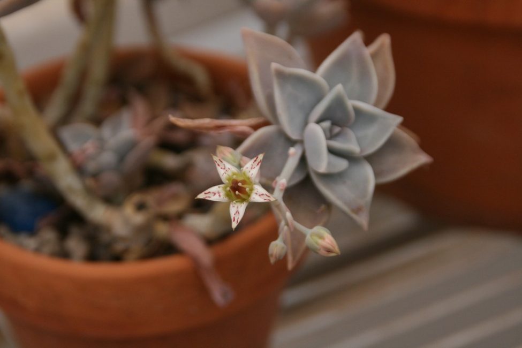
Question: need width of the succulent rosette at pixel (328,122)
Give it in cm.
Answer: 5.9 centimetres

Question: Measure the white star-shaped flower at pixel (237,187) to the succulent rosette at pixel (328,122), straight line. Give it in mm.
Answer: 43 millimetres

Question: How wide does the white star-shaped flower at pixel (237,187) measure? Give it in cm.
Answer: 1.6 centimetres

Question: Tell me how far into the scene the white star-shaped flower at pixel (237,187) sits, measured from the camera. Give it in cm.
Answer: 24.1 centimetres

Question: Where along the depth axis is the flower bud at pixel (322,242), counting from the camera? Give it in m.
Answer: 0.239 metres

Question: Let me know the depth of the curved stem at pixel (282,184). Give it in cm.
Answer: 24.3 centimetres

